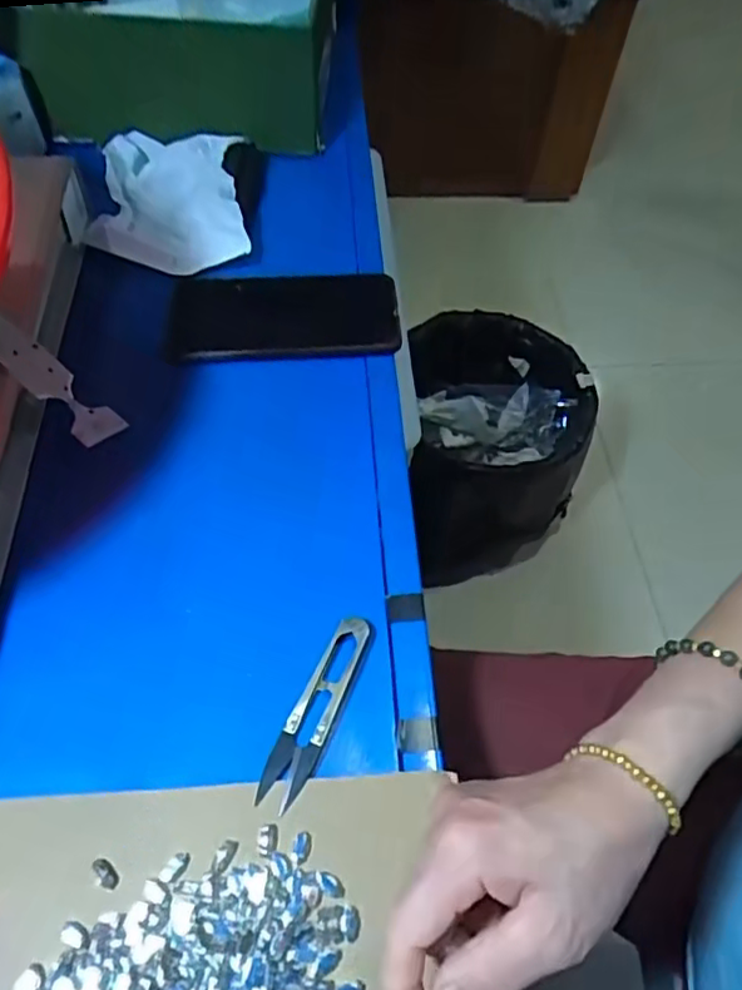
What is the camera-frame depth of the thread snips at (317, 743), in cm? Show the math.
Opposite edges: (366, 620), (280, 813)
Physical span across the line of sight ≈ 10.8 cm
Span in pixels = √((366 − 280)² + (813 − 620)²) = 211 px
Focal length ≈ 700 px
Depth = focal length × physical span / span in pixels = 700 × 10.8 / 211 = 35.8 cm
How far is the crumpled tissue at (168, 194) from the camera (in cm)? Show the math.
Opposite edges: (84, 241), (251, 241)
Physical span across the line of sight ≈ 13.4 cm
Span in pixels = 251 − 84 = 167 px
Depth = focal length × physical span / span in pixels = 700 × 13.4 / 167 = 56.2 cm
